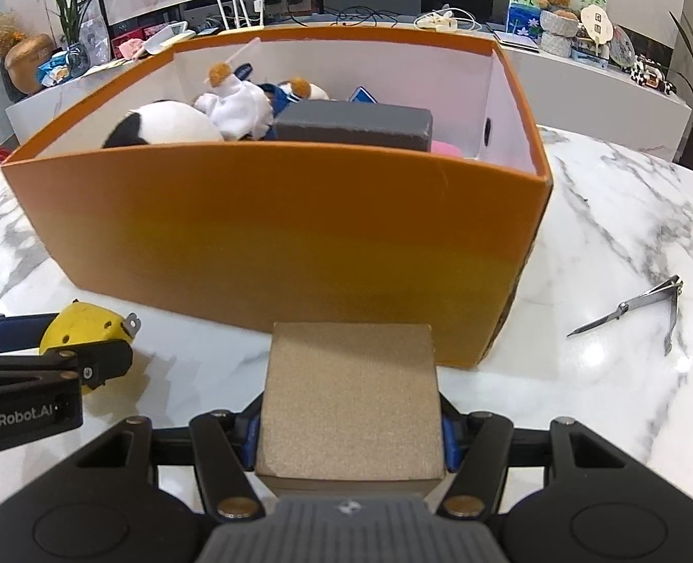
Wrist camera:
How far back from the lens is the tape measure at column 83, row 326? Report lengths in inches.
Depth: 6.3 inches.
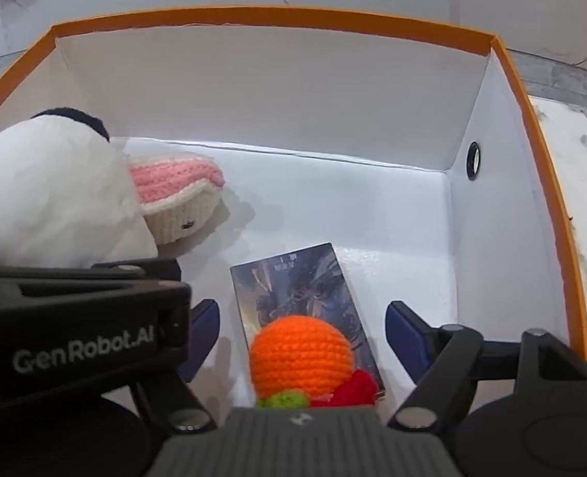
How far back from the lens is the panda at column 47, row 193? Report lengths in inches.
Depth: 4.0 inches.
